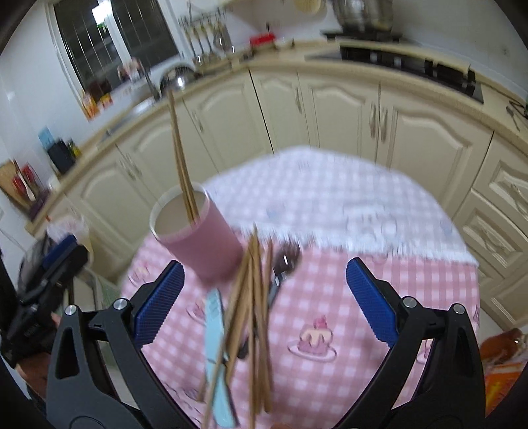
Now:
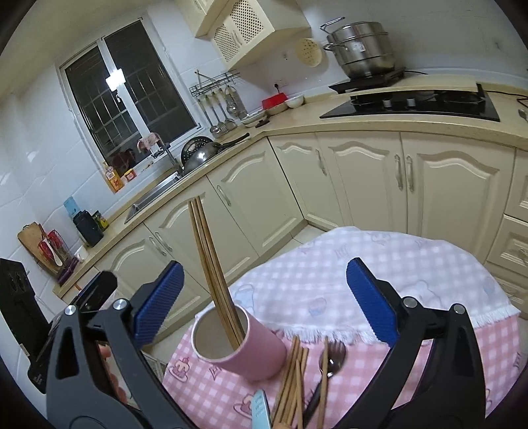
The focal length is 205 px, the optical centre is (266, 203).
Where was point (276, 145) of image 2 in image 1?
[256, 78]
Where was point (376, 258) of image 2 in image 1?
[336, 175]
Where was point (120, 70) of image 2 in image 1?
[109, 1]
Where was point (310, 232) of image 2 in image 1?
hidden
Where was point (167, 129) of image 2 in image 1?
[149, 58]
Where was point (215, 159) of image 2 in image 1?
[194, 87]
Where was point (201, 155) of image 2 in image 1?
[181, 83]
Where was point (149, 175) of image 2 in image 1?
[126, 103]
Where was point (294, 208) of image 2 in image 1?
[265, 139]
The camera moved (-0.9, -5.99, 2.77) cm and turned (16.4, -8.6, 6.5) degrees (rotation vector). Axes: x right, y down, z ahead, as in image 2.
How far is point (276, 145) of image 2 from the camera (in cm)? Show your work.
In image 1: (256, 78)
Lens distortion: too large to triangulate
Depth ≈ 114.9 cm
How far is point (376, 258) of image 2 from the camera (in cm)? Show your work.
In image 1: (336, 175)
Lens distortion: too large to triangulate
Depth ≈ 28.4 cm
